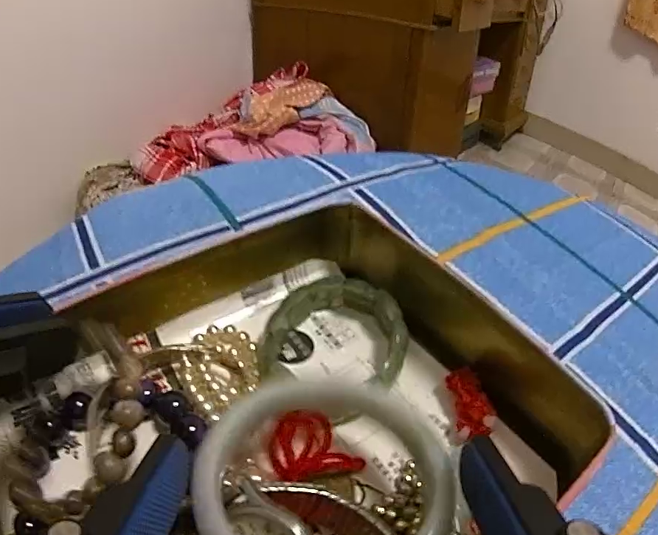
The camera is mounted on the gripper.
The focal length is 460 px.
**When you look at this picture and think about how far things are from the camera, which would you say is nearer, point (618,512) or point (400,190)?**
Point (618,512).

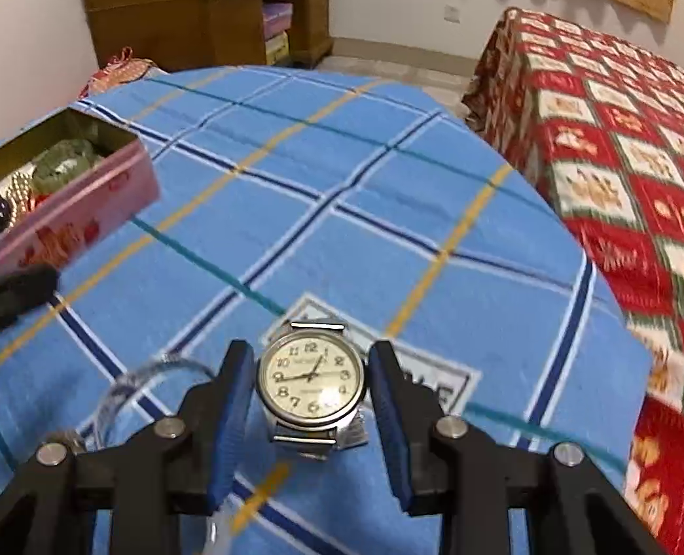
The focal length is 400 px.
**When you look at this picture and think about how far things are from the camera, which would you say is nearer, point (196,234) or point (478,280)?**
Point (478,280).

